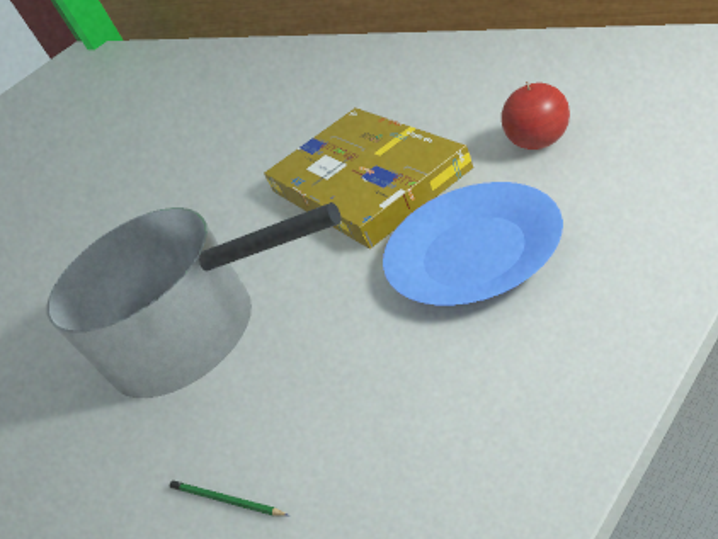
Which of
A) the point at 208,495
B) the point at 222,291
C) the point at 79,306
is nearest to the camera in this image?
the point at 208,495

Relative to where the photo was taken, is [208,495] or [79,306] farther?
[79,306]

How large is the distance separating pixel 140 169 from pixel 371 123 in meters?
0.487

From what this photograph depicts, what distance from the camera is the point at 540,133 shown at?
82.7 centimetres

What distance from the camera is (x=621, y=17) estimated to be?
115.8cm

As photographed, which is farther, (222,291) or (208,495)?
(222,291)

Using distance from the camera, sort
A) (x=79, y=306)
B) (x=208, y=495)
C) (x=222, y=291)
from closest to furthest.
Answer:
(x=208, y=495) → (x=222, y=291) → (x=79, y=306)

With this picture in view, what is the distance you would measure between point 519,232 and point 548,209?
0.038m

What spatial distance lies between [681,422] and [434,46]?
0.841 metres

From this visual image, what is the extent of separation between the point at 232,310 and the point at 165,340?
0.087 m

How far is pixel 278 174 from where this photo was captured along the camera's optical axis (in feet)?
3.242

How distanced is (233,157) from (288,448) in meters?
0.626

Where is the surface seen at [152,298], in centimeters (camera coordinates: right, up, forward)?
(-27.0, -3.8, 92.4)

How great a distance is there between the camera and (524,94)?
83.2 centimetres

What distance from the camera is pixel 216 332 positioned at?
2.544 ft

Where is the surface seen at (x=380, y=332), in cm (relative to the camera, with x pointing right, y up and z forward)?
(2.2, -6.5, 73.2)

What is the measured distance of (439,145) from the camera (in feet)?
2.920

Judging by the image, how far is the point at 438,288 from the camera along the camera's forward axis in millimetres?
738

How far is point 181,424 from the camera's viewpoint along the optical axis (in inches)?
29.05

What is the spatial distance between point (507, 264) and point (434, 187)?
17.3cm

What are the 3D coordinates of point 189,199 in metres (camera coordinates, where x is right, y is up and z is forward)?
(-0.264, 0.108, 1.108)

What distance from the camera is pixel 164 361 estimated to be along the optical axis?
2.466 feet
